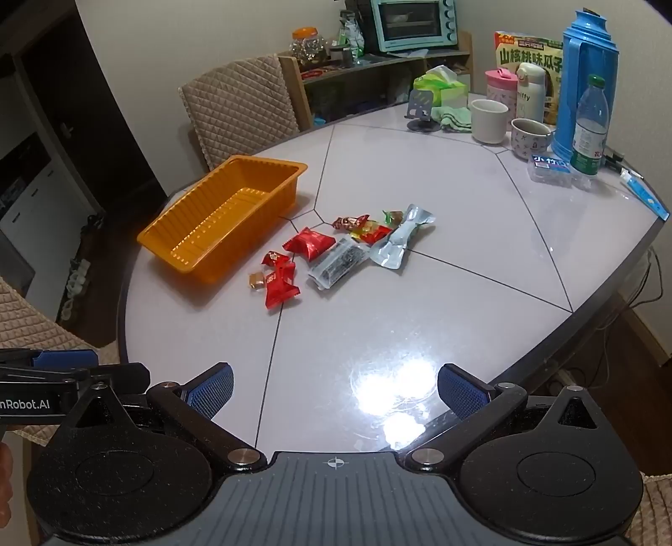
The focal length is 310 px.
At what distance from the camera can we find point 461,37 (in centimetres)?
108.1

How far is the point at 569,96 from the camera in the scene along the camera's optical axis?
1.272ft

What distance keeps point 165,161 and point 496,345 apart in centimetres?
164.2

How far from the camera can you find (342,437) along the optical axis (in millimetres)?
296

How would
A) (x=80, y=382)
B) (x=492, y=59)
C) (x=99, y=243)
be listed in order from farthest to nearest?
(x=99, y=243) → (x=492, y=59) → (x=80, y=382)

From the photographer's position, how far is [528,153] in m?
0.503

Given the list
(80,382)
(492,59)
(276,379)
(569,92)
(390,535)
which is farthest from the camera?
(492,59)

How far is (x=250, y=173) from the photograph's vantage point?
597mm

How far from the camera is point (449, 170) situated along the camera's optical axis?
54.0cm

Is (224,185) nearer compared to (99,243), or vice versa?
(224,185)

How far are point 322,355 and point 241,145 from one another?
118.8 cm

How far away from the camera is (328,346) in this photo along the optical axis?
1.200 ft

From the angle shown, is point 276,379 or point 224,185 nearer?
point 276,379

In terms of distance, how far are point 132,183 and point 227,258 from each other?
2967mm

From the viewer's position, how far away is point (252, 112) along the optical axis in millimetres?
1152

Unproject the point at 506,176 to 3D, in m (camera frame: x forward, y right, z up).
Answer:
(0.503, 0.322, 0.216)

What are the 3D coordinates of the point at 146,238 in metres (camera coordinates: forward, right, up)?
(0.491, -0.342, 0.096)

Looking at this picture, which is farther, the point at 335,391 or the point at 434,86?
the point at 434,86

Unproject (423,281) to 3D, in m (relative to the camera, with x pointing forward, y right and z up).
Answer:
(0.396, 0.114, 0.012)

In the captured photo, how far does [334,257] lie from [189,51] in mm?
1362

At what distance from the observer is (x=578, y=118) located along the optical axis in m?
0.371

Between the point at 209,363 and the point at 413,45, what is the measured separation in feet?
4.957

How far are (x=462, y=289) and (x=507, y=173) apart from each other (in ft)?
1.011
